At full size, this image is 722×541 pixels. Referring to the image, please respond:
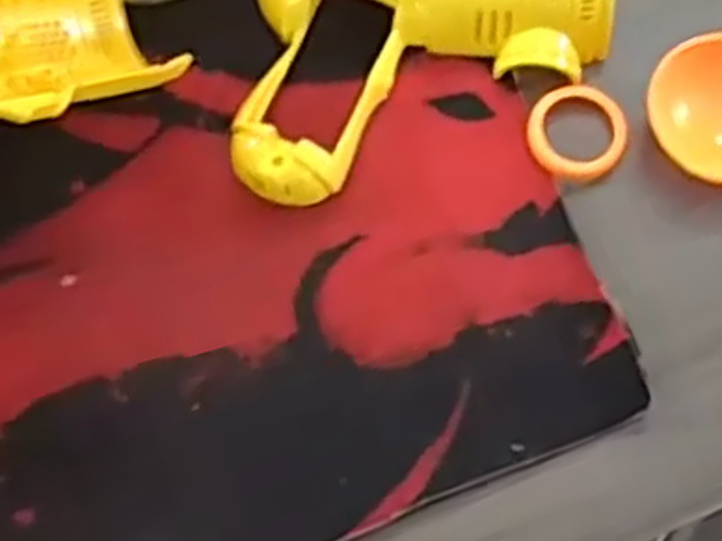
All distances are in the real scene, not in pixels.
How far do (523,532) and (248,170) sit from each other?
15.4cm

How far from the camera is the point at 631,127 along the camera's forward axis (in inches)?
15.17

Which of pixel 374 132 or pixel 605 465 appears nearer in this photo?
pixel 605 465

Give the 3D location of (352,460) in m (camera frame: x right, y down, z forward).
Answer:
(-0.002, 0.063, 0.371)

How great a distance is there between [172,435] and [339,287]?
7.5 cm

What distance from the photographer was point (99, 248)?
15.76 inches

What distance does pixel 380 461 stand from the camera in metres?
0.37

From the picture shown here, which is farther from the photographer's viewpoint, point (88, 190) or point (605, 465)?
point (88, 190)

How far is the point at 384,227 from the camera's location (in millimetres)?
388

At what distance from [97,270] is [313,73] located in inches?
4.04

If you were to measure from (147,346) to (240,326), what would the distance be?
0.03 m

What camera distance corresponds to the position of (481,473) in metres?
0.36

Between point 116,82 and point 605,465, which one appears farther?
point 116,82

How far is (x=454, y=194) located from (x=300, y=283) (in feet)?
0.20

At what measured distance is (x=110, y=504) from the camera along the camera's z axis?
1.247ft

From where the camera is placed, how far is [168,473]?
0.38m

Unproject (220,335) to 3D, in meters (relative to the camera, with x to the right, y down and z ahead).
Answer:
(-0.047, 0.022, 0.387)

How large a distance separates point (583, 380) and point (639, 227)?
0.06 metres

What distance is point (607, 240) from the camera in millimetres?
375

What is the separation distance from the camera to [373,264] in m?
0.39

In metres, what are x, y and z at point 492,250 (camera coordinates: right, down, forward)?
(0.046, -0.007, 0.383)
